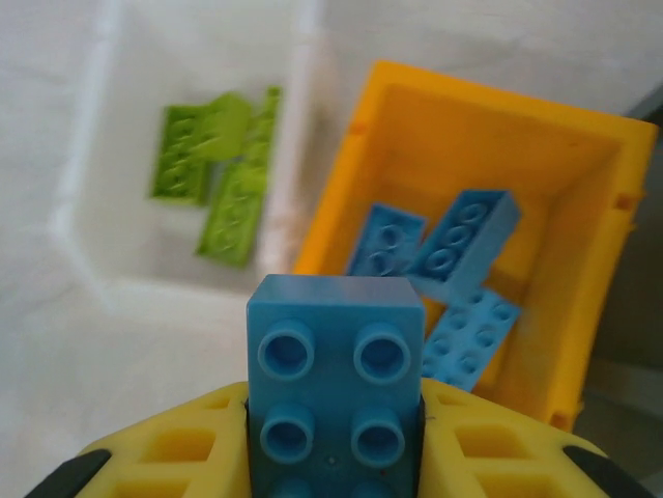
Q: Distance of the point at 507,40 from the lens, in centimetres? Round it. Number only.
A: 25
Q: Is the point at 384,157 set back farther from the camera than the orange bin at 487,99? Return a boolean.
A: true
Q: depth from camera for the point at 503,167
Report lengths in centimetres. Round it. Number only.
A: 22
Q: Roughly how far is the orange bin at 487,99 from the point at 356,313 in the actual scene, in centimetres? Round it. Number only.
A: 14
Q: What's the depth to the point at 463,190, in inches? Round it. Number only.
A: 9
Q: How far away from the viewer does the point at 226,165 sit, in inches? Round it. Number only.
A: 10
